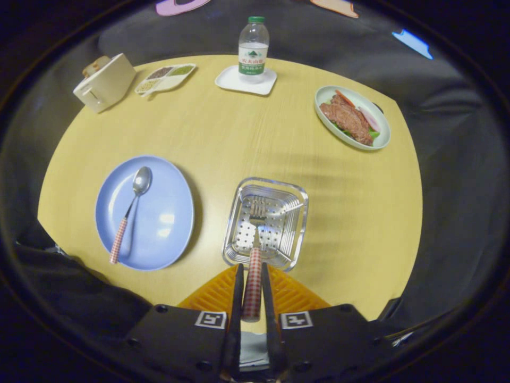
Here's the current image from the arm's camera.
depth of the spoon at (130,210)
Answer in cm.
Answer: ~25 cm
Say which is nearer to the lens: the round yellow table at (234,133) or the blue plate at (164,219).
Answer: the blue plate
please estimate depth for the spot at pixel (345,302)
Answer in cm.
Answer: ~22 cm
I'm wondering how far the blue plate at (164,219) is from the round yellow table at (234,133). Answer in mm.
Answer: ~213 mm
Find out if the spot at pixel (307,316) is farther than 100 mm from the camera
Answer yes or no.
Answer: no
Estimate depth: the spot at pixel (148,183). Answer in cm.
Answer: ~27 cm
